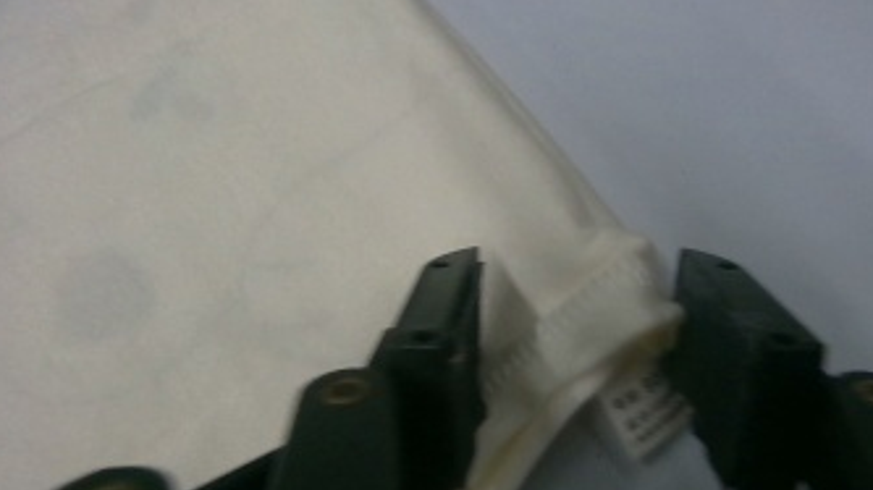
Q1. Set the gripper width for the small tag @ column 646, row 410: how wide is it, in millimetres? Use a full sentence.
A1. The small tag @ column 646, row 410 is approximately 10 millimetres in width.

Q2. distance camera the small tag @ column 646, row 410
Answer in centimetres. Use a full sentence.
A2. The small tag @ column 646, row 410 has a depth from the camera of 9 centimetres.

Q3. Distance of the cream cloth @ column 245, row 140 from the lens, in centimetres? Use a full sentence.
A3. The cream cloth @ column 245, row 140 is at a depth of 13 centimetres.

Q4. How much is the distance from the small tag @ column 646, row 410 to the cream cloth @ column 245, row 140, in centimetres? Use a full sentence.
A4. Taking depth into account, the small tag @ column 646, row 410 and the cream cloth @ column 245, row 140 are 11 centimetres apart.

